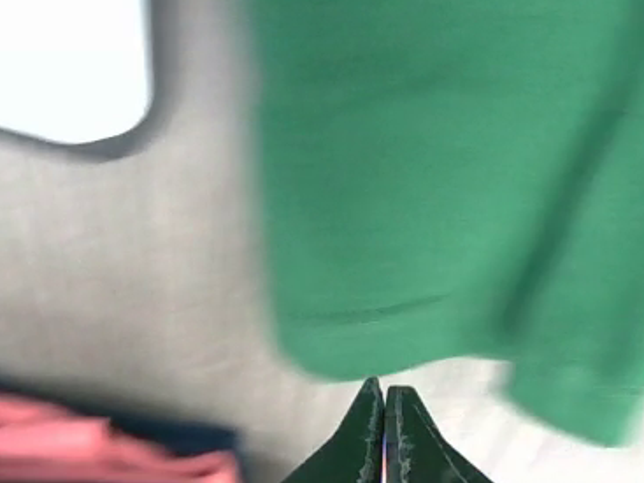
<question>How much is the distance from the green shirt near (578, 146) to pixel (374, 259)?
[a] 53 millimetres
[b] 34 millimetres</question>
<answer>a</answer>
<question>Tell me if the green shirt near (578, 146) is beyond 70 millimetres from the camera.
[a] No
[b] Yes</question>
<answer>b</answer>
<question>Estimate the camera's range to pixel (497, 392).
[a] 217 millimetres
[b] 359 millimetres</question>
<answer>a</answer>
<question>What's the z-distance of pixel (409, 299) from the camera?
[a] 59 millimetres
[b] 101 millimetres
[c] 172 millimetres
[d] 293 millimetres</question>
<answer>c</answer>
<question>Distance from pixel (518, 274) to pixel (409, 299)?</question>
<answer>30 millimetres.</answer>
